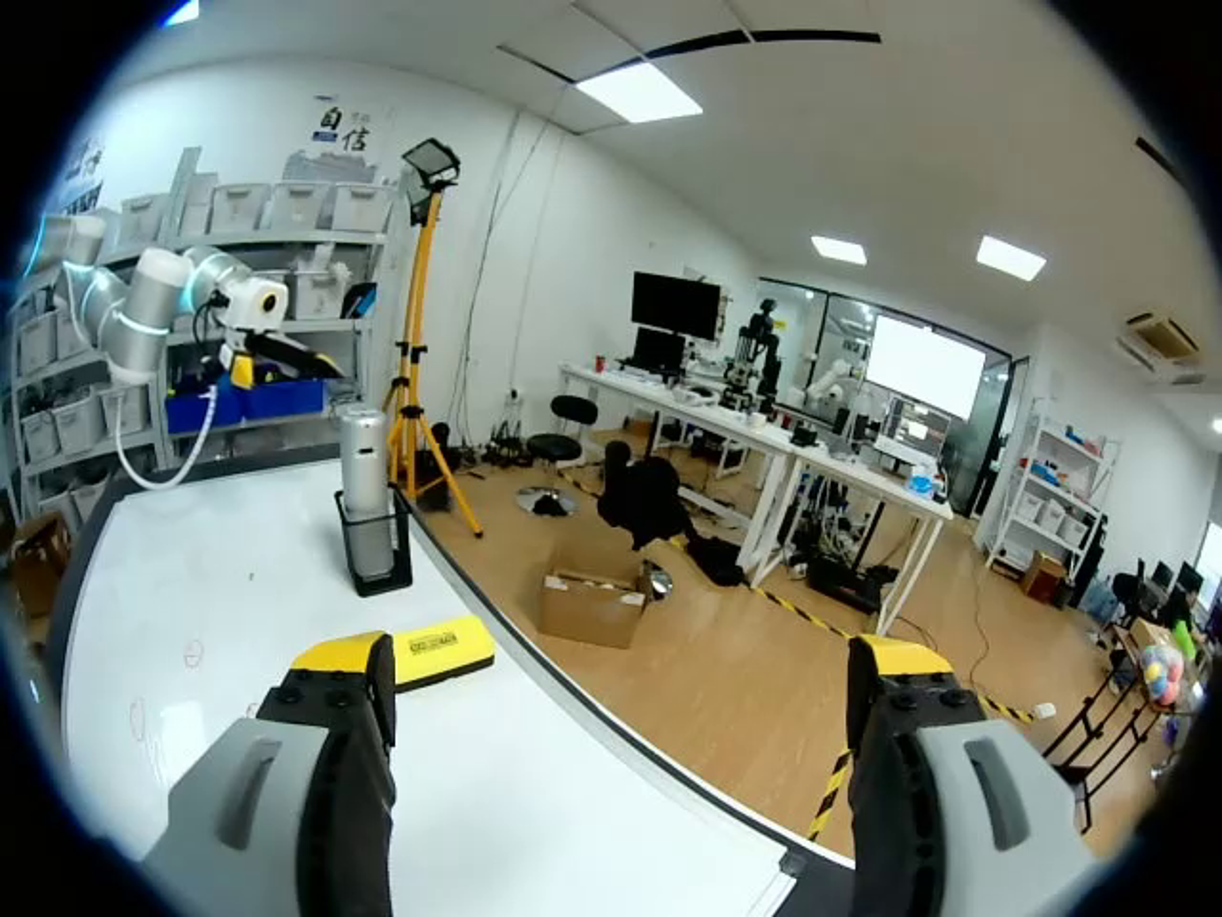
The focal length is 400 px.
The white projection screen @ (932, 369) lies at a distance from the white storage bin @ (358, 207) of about 280.1 cm.
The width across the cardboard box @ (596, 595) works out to 35.1 cm.
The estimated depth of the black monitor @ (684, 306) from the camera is 233.8 cm.
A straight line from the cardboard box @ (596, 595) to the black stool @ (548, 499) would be 107.8 cm long.
